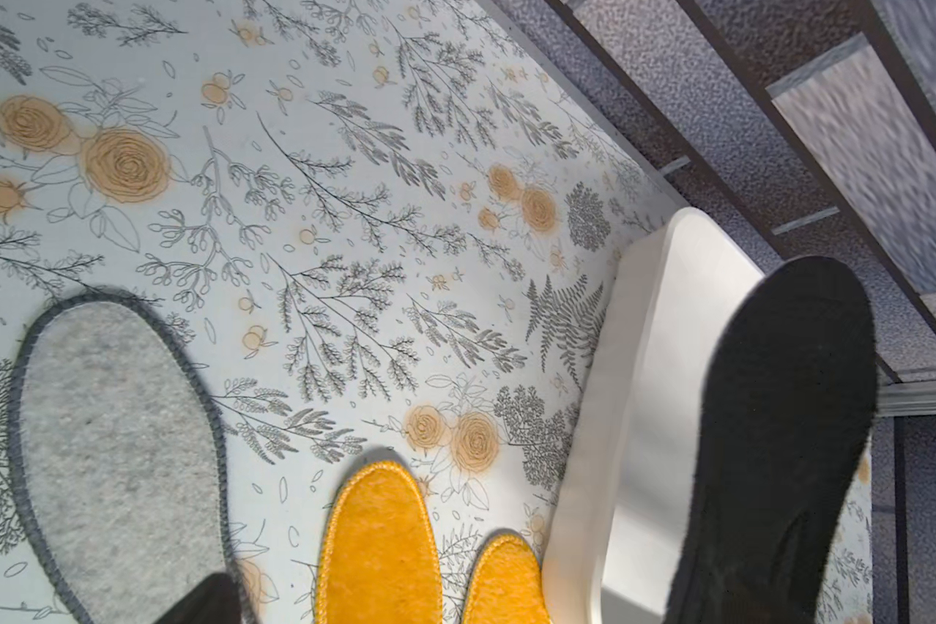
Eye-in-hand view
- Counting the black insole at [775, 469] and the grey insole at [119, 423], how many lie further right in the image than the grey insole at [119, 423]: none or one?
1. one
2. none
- 1. one
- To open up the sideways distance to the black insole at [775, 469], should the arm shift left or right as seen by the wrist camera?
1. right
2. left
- 2. left
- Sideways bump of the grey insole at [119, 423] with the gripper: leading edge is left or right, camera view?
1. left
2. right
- 1. left
